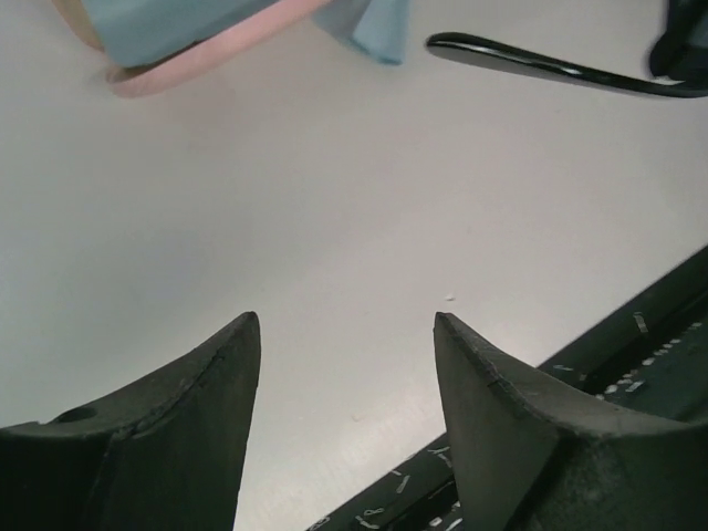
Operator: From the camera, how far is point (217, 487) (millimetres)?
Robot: approximately 99 millimeters
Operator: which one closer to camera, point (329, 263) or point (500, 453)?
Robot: point (500, 453)
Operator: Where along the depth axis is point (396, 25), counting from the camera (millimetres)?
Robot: approximately 306 millimeters
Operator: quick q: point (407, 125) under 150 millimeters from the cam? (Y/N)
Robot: N
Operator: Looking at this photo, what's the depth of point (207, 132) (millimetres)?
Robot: approximately 286 millimeters
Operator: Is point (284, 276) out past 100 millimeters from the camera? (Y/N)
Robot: Y
